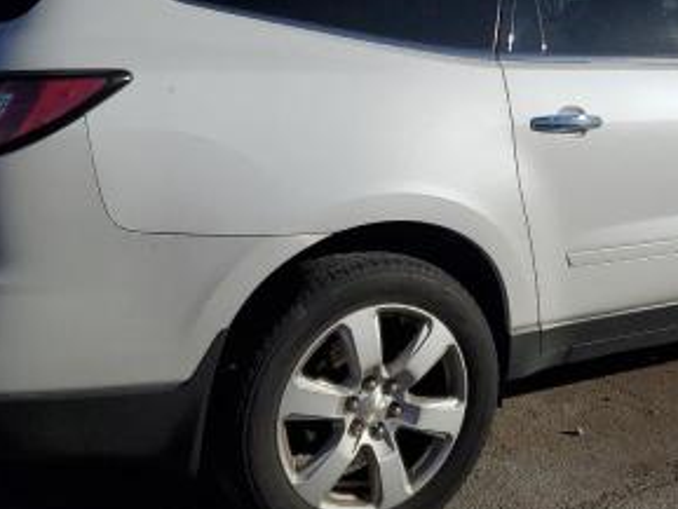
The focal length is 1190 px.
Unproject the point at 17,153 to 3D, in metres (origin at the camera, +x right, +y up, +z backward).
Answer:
(-0.70, 0.22, -2.69)

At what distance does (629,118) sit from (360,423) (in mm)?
1179

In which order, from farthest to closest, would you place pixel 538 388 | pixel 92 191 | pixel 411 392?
pixel 538 388, pixel 411 392, pixel 92 191

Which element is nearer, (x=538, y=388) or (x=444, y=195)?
(x=444, y=195)

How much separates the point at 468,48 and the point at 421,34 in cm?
14

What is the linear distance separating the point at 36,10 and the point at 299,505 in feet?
4.49

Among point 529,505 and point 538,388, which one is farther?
point 538,388

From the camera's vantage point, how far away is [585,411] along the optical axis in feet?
13.7

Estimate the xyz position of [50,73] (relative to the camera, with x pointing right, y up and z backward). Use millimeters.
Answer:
(-636, 404, -2714)

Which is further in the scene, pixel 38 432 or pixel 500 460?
pixel 500 460

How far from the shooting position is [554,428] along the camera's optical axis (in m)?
4.03

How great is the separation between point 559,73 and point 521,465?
1.25 m

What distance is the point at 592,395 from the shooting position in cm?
432

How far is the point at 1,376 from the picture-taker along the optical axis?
110 inches

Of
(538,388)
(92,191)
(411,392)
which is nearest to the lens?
(92,191)

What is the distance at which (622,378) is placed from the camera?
4.46 metres

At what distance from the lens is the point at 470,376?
3261 millimetres

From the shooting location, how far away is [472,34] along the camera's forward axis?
3256 mm

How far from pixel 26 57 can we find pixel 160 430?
92cm

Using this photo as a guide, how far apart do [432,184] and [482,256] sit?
0.31 m

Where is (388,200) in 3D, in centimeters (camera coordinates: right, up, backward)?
(13, 14, -300)

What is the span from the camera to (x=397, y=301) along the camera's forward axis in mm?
3075

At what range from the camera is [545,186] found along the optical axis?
3288mm
